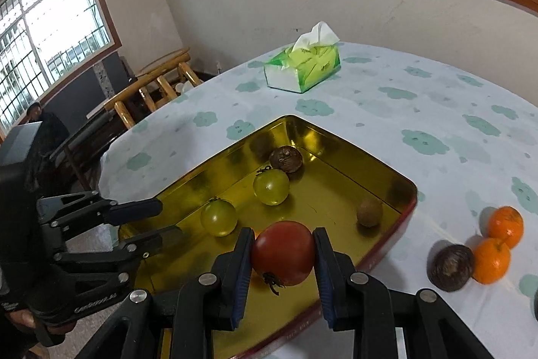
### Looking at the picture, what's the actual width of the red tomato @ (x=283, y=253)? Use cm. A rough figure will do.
around 3 centimetres

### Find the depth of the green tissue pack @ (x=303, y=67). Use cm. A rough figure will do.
around 38 centimetres

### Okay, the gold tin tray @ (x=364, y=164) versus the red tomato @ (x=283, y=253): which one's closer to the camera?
the red tomato

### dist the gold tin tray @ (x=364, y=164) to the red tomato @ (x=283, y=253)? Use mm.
around 136 millimetres

